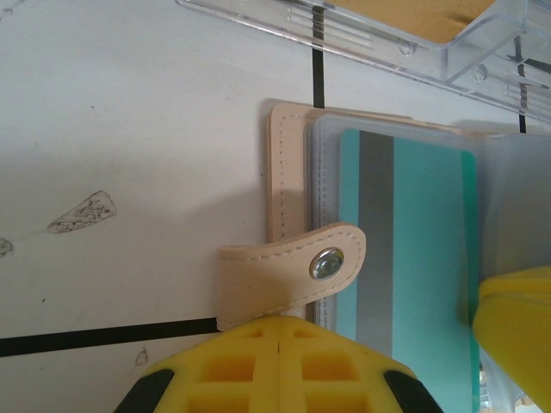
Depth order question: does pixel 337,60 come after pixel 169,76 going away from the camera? Yes.
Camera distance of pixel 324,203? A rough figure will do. 97mm.
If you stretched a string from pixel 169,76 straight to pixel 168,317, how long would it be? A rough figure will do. 64mm.
